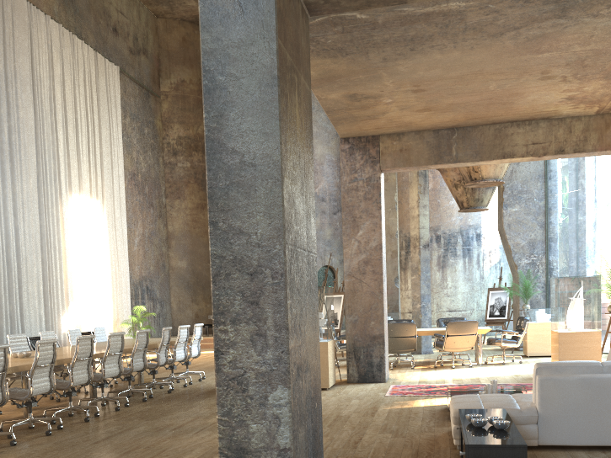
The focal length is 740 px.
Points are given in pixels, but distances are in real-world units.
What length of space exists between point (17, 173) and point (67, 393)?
9.78 m

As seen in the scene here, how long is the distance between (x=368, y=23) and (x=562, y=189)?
2084 inches

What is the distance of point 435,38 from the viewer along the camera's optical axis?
7846mm

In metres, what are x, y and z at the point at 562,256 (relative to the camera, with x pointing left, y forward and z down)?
(-17.83, 53.25, 2.02)

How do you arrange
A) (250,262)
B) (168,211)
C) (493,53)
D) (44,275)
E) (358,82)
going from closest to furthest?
(250,262) → (493,53) → (358,82) → (44,275) → (168,211)

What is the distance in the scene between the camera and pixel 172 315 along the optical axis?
26531 millimetres

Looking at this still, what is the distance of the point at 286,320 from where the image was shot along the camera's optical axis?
4.16 m

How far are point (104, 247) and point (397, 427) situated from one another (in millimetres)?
15401

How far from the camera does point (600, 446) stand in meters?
6.15

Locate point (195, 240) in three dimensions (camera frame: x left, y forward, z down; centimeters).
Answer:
(403, 2725, 41)

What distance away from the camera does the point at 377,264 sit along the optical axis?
11785 millimetres

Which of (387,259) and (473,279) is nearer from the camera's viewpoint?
(387,259)

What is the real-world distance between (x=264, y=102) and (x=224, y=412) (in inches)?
69.5

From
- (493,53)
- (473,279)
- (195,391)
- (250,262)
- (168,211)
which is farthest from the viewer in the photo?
(168,211)

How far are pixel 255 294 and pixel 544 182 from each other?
14.8 m

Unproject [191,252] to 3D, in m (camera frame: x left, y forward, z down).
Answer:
(4.15, 27.11, 0.83)

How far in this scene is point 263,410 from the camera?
13.6 feet

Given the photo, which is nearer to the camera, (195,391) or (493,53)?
(493,53)

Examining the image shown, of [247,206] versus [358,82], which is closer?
[247,206]

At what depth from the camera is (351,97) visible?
977 centimetres

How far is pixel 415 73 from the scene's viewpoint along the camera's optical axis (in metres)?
8.96

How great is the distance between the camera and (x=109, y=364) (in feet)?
31.0

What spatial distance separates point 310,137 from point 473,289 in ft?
67.0
